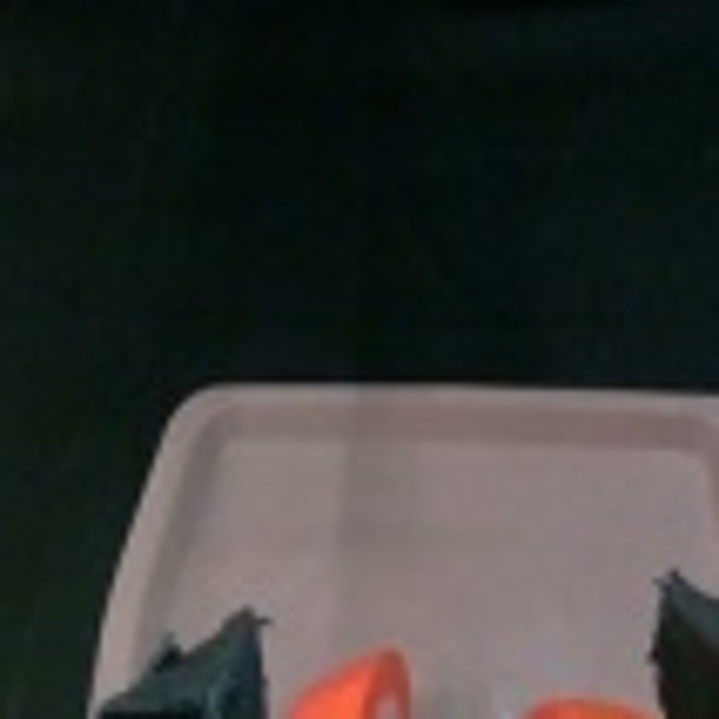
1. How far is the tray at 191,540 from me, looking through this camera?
37.5 cm
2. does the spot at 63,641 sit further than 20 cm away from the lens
yes
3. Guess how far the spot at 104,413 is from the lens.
42.0 cm
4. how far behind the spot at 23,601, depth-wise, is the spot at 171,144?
14.0 cm
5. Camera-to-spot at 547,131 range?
48.3 cm
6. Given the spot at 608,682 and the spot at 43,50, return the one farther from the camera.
the spot at 43,50
